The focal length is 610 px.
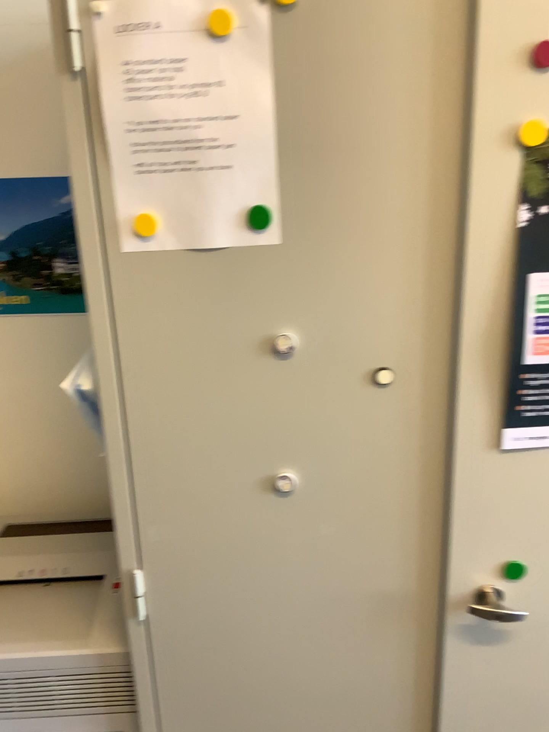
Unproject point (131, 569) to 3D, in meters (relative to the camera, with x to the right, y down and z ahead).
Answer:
(-0.22, 0.33, 0.95)

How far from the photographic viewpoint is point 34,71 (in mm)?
1214

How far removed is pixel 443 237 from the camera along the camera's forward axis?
2.57 feet

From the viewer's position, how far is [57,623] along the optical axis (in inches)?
43.1

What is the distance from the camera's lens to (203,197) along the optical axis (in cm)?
79

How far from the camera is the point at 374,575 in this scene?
947mm

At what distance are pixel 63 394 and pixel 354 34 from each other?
3.33 feet

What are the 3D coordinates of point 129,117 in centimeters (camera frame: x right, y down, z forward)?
(-18, -30, 76)

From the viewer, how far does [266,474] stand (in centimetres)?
90

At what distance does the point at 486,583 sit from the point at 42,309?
1.04m

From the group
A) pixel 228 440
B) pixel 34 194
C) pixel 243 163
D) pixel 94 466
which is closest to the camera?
pixel 243 163

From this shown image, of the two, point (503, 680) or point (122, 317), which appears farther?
point (503, 680)

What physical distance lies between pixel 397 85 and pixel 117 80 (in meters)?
0.34

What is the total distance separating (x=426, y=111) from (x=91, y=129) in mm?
417

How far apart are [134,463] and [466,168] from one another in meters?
0.61

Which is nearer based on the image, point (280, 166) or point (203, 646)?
point (280, 166)

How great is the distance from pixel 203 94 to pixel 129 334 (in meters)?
0.33

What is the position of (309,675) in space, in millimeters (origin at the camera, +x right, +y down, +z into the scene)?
(59, 522, 1003)

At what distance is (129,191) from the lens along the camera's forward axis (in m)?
0.79

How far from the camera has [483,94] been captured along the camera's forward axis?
0.72m

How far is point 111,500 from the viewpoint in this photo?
36.6 inches

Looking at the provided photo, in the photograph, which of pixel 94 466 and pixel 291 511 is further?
pixel 94 466

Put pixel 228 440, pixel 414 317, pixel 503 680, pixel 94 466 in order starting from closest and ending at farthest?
pixel 414 317 → pixel 228 440 → pixel 503 680 → pixel 94 466
